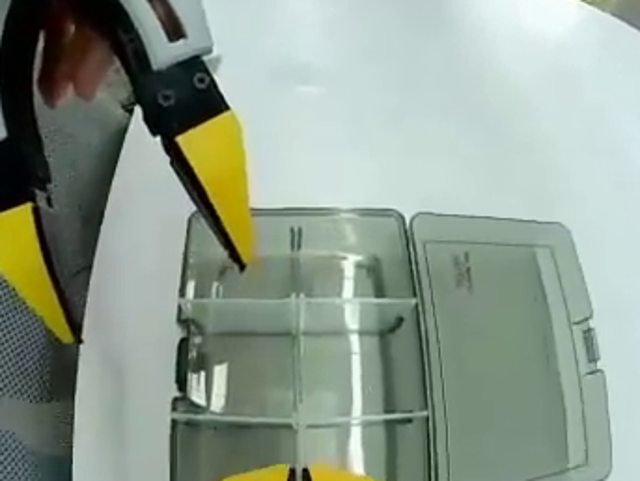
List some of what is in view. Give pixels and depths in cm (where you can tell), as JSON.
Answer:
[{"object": "box", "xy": [217, 398], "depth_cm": 19.9}, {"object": "white table", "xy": [478, 81], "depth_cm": 36.2}, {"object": "thin clear divider", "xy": [297, 379]}]

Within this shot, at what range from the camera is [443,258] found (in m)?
0.220

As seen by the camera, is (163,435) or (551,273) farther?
(551,273)

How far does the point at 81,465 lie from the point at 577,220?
0.407 meters

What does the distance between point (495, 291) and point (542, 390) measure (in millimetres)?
69

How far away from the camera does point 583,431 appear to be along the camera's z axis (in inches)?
6.90

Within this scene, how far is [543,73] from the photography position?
39.5 centimetres

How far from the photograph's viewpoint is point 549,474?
0.535 feet

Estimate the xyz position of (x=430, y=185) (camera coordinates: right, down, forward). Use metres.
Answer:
(0.082, -0.042, 0.285)

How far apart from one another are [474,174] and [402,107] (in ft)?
0.283

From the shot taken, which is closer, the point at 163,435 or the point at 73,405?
the point at 163,435

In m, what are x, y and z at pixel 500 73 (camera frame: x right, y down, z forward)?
(0.201, -0.189, 0.377)

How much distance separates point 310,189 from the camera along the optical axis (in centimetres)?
27.4

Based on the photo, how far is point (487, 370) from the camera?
202mm

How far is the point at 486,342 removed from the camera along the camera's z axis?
0.208 m

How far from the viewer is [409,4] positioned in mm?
439

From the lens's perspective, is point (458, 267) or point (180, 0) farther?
point (458, 267)

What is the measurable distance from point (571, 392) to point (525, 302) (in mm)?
65
